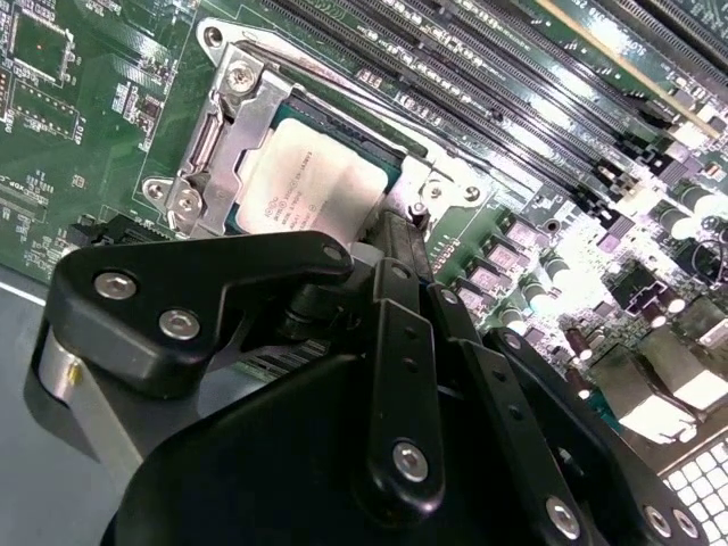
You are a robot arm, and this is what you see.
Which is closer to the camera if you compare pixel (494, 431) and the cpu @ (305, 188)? Pretty sure it's pixel (494, 431).
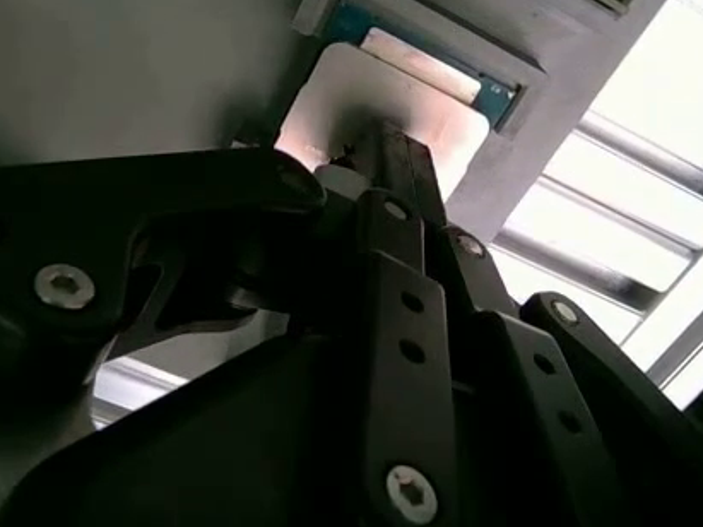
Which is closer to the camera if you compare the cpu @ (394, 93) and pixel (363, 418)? Pretty sure it's pixel (363, 418).
